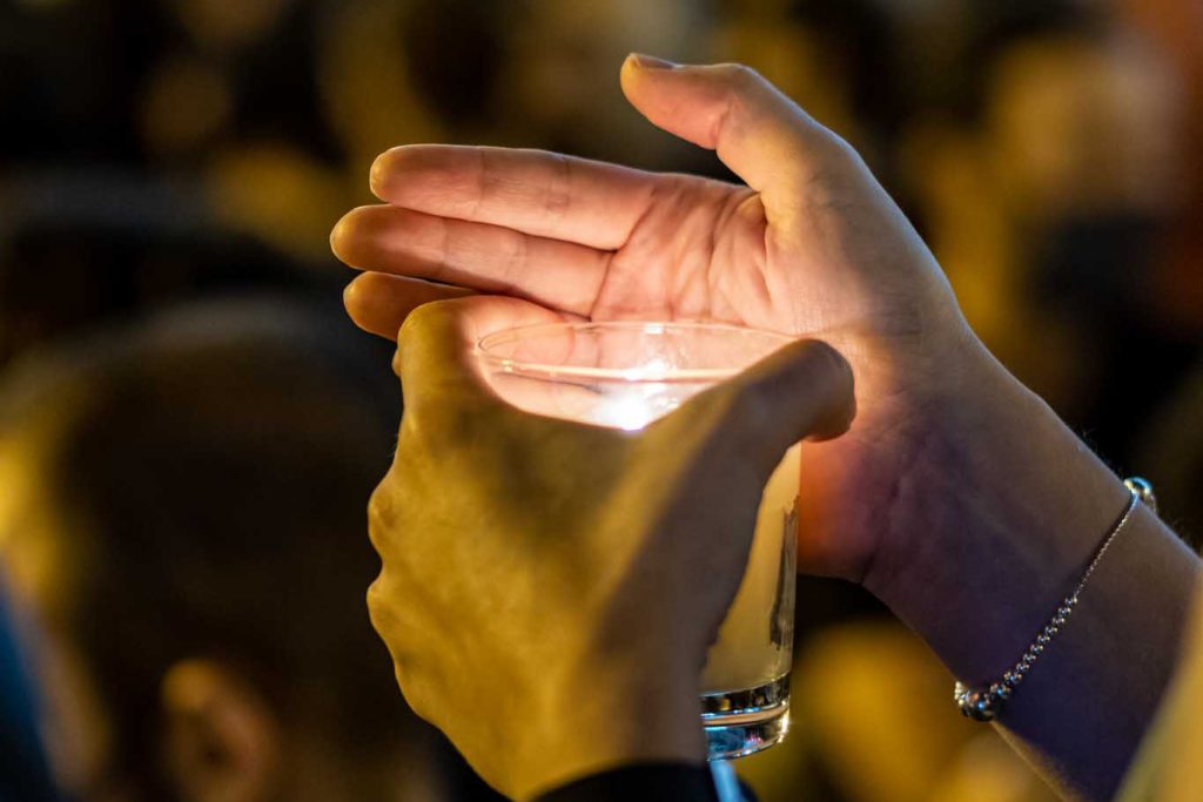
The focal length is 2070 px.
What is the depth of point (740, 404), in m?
0.415
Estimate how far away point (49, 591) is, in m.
0.568
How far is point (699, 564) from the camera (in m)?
0.406
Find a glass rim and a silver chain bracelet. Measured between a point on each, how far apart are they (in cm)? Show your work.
Glass rim: at (616, 372), depth ~ 44.6 cm
Silver chain bracelet: at (1008, 683), depth ~ 53.1 cm
Difference across the image ~ 12.8 cm
Depth difference = 53.1 - 44.6 = 8.5 cm
Distance = sqrt(difference across the image**2 + depth difference**2) = sqrt(12.8**2 + 8.5**2) = 15.4 cm
